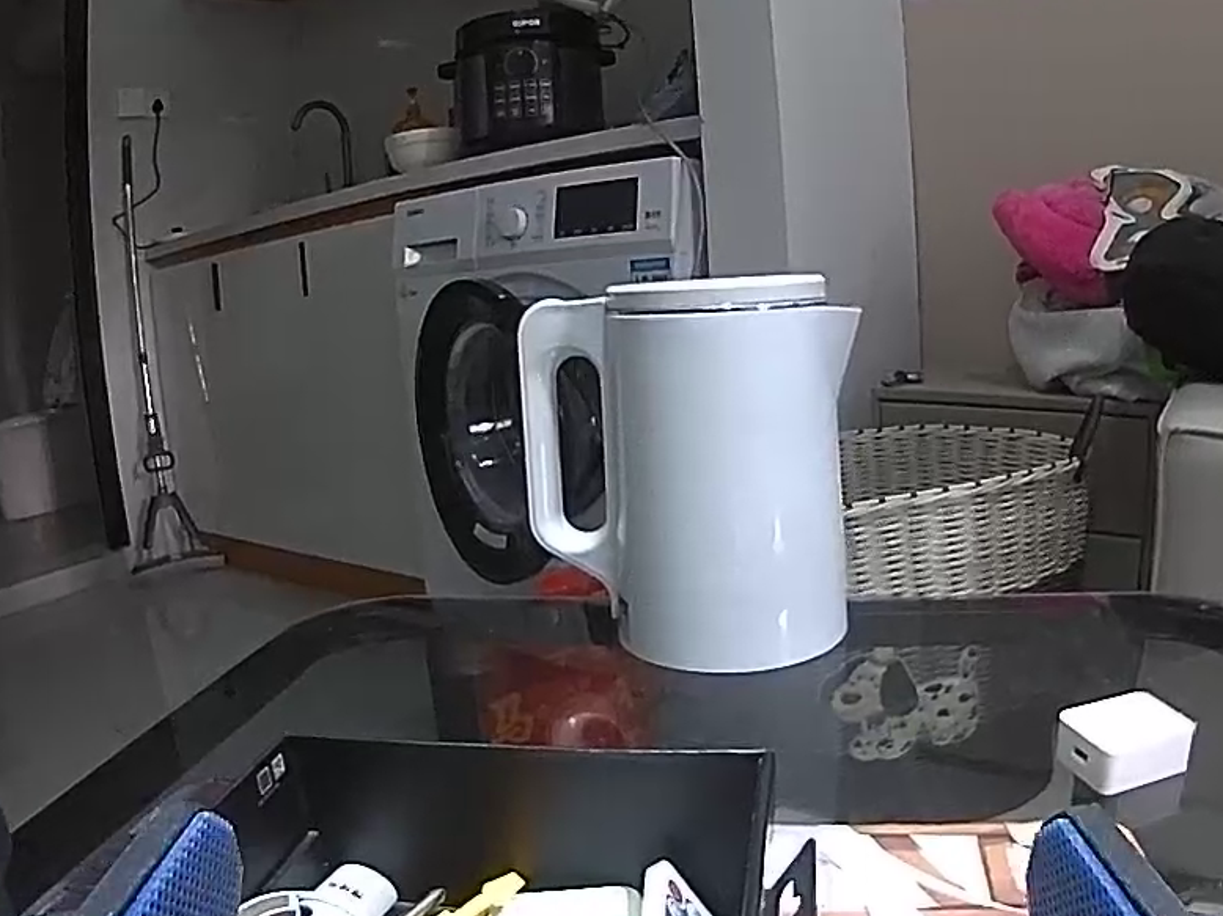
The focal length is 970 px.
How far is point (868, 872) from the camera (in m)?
0.344
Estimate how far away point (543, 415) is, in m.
0.589
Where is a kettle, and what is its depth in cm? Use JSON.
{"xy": [716, 552], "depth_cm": 53.8}
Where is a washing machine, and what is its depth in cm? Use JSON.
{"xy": [480, 253], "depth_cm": 147.1}
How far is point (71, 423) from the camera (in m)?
3.118
